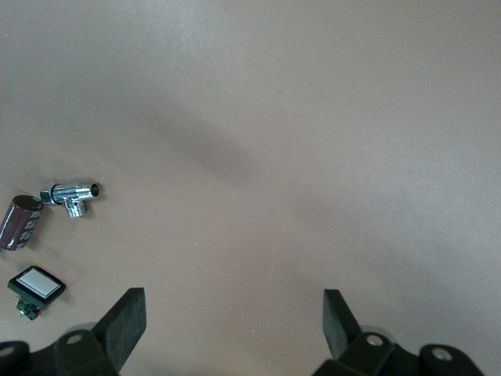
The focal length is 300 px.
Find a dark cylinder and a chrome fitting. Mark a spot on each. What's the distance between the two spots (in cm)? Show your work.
Dark cylinder: pixel (23, 213), depth ≈ 33.4 cm
Chrome fitting: pixel (73, 196), depth ≈ 32.9 cm
Offset in the image plane ≈ 6.2 cm
Depth offset = 33.4 - 32.9 = 0.5 cm
Straight-line distance = √(offset in the image plane² + depth offset²) = √(6.2² + 0.5²) = 6.2 cm
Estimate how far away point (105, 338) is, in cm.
11.3
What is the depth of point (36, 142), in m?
0.339
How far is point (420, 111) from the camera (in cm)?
28.9
